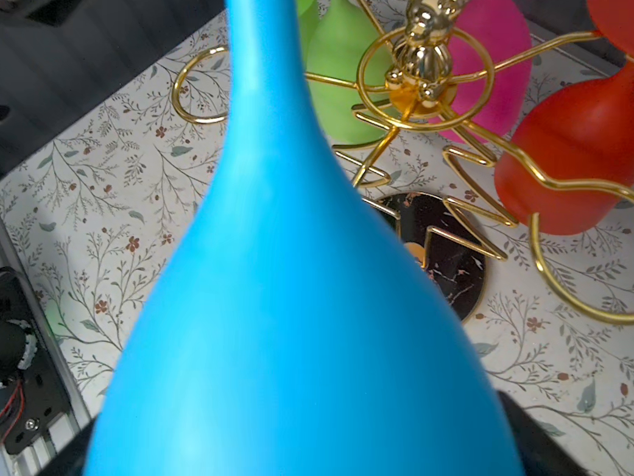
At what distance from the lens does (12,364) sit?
47.4 centimetres

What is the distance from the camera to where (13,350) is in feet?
1.538

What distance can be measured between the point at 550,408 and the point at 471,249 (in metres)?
0.149

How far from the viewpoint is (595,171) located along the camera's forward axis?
0.815 ft

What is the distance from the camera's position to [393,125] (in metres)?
0.194

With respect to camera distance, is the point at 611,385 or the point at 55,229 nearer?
the point at 611,385

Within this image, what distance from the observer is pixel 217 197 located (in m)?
0.068

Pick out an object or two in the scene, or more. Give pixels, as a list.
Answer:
- bowl [288, 330]
- gold wine glass rack [422, 31]

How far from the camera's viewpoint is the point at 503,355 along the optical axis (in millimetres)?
421

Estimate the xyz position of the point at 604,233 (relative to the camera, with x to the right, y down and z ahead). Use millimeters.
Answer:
(308, -7, 443)

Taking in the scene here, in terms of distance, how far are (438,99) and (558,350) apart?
32.6 centimetres

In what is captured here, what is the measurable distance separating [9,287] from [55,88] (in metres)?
0.298

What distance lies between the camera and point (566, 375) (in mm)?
407

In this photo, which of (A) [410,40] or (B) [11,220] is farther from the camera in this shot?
(B) [11,220]

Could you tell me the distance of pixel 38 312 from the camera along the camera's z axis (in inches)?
20.39

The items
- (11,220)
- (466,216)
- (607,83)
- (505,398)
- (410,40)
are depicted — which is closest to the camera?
(505,398)

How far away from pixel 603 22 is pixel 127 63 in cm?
70.5

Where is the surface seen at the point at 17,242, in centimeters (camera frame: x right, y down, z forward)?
(-40.7, 0.2, 56.1)
